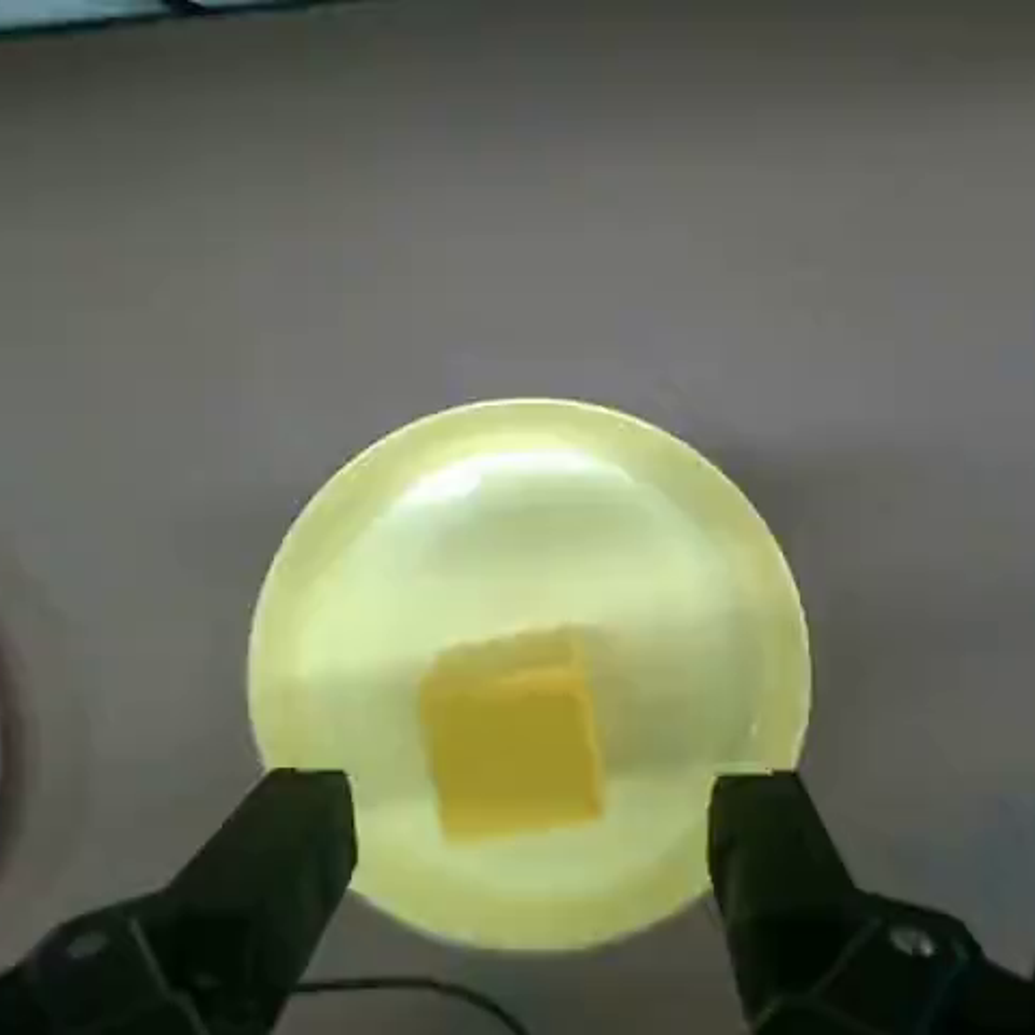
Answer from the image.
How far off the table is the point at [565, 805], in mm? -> 54 millimetres.
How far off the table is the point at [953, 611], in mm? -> 0 millimetres.
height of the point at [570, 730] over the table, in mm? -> 55 millimetres.
